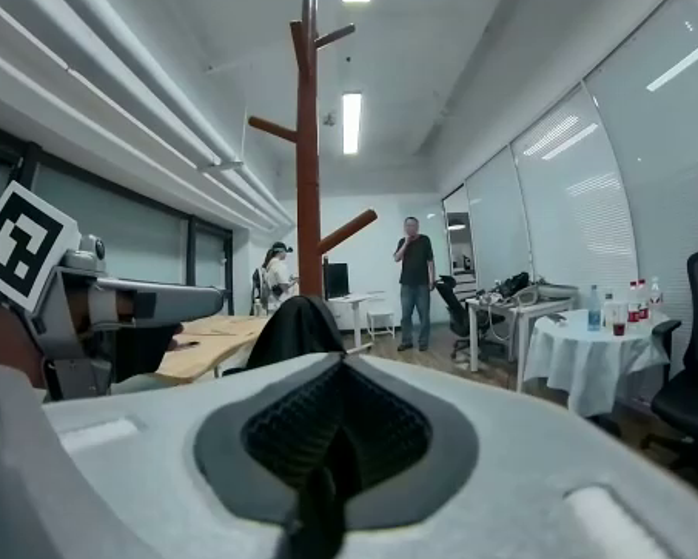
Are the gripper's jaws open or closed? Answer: It's hard to tell
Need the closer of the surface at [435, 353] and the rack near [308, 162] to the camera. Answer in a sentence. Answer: That's the rack near [308, 162].
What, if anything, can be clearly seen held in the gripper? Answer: Nothing clearly visible
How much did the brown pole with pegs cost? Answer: Can't tell from the photo
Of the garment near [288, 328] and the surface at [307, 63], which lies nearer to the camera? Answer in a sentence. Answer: Pretty sure it's the garment near [288, 328].
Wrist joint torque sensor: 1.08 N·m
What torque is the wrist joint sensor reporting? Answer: The wrist joint torque sensor reports 1.08 N·m.
